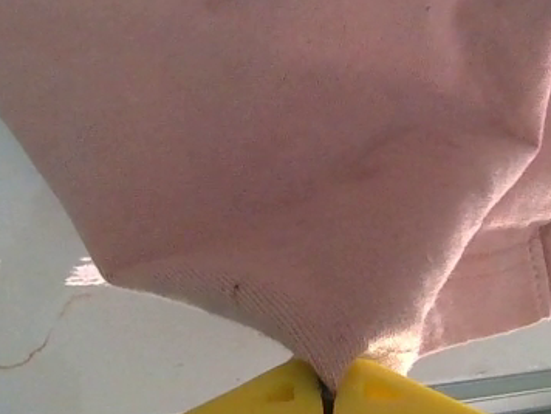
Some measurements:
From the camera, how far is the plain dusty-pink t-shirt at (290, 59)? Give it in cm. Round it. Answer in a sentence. Seen from the camera, the plain dusty-pink t-shirt at (290, 59) lies at a depth of 15 centimetres.
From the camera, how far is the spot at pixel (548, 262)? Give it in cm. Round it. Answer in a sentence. Seen from the camera, the spot at pixel (548, 262) lies at a depth of 19 centimetres.
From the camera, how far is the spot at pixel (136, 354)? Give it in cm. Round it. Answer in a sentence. Seen from the camera, the spot at pixel (136, 354) lies at a depth of 18 centimetres.
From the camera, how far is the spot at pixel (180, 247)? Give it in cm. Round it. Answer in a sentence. Seen from the camera, the spot at pixel (180, 247) lies at a depth of 16 centimetres.
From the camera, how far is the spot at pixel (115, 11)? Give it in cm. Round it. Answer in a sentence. Seen from the camera, the spot at pixel (115, 11) lies at a depth of 15 centimetres.
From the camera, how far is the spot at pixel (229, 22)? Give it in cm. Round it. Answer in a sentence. Seen from the camera, the spot at pixel (229, 22) lies at a depth of 15 centimetres.
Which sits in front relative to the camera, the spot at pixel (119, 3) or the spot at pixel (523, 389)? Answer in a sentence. Comparing the spot at pixel (119, 3) and the spot at pixel (523, 389), the smaller distance from the camera belongs to the spot at pixel (119, 3).
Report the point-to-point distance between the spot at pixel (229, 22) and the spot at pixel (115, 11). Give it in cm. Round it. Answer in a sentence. The actual distance between the spot at pixel (229, 22) and the spot at pixel (115, 11) is close to 3 centimetres.
